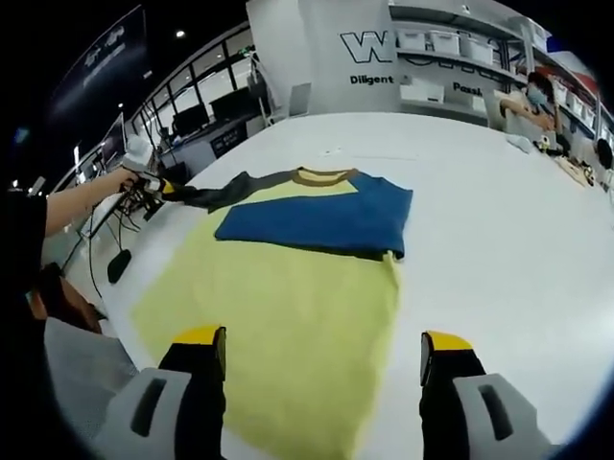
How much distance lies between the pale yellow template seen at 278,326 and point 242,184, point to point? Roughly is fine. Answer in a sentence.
The distance is about 0.32 meters.
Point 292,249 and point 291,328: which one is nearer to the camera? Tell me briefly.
Point 291,328.
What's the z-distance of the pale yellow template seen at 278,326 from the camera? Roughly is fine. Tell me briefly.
Roughly 0.18 meters from the viewpoint.
